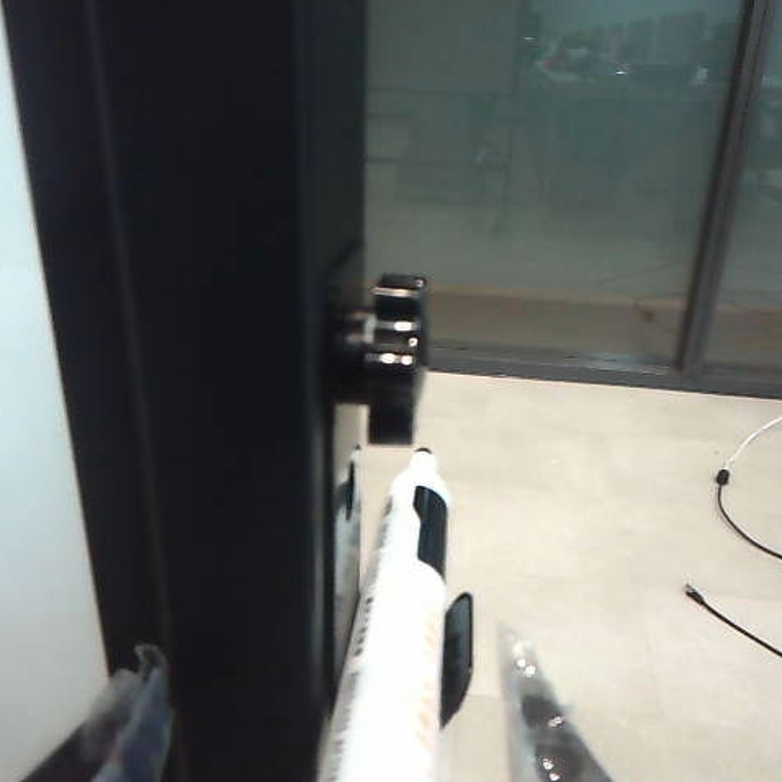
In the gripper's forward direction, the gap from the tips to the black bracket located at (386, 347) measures 1.5 centimeters.
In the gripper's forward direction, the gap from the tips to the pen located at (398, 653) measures 0.9 centimeters.
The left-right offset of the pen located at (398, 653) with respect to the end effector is 0.8 centimeters to the right.
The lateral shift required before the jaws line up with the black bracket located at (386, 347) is 0.7 centimeters to the right.
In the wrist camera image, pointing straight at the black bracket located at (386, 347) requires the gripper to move up.
